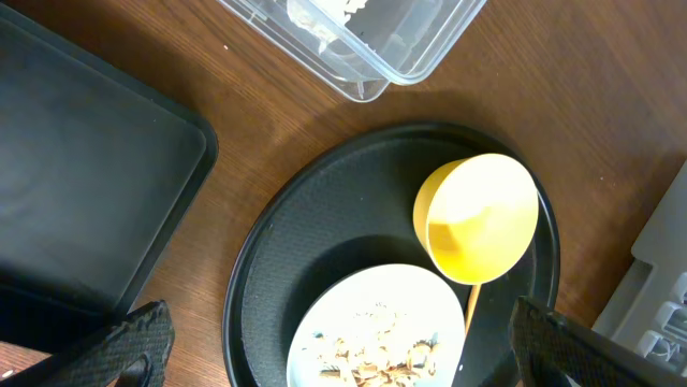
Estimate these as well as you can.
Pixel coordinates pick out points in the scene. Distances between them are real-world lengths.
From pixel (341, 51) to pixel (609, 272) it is 45.0 cm.
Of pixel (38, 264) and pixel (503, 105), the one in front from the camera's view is pixel (38, 264).
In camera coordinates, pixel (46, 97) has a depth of 23.5 cm.
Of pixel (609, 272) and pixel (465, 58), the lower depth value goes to pixel (465, 58).
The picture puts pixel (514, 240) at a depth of 34.7 cm.
